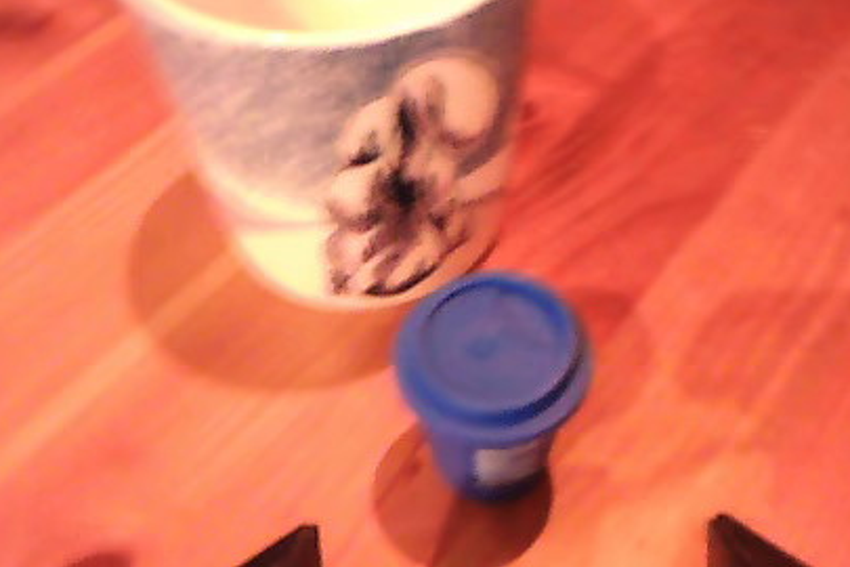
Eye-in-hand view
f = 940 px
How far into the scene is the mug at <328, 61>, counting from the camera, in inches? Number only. 6.4
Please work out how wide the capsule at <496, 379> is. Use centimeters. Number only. 3.5
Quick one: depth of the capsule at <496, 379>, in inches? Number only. 6.6
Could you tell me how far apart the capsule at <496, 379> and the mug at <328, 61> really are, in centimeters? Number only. 6.2
